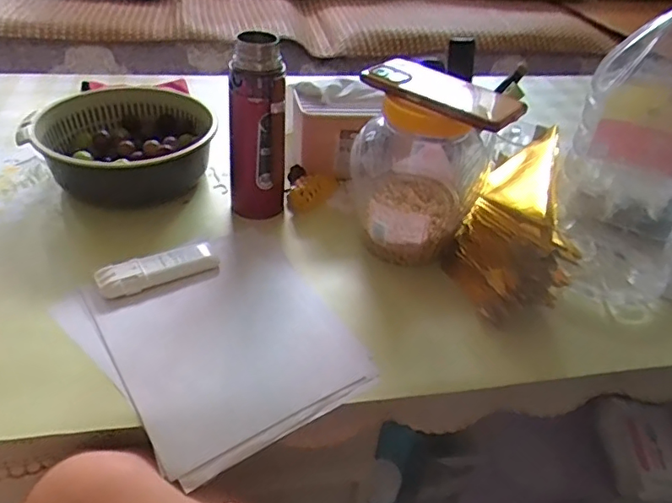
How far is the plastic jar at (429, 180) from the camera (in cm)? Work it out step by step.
Endpoints: (443, 115), (379, 258)
True size ≈ 17.6 cm
Size in the image = sqrt((443 - 379)^2 + (258 - 115)^2) = 157 px
Focal length ≈ 560 px
Depth = focal length * true size / size in the image = 560 * 17.6 / 157 = 62.8 cm
